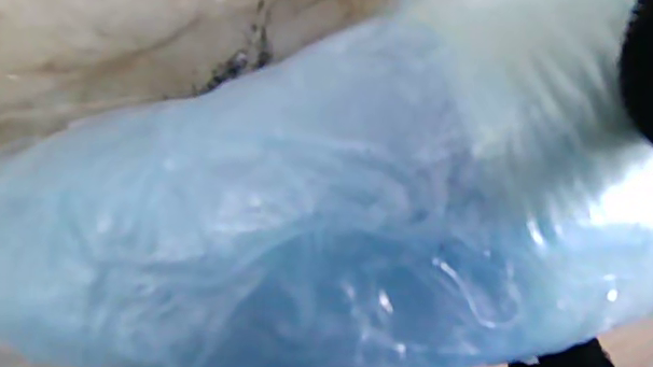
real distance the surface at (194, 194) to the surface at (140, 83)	30 mm
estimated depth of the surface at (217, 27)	111 mm
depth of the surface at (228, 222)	95 mm
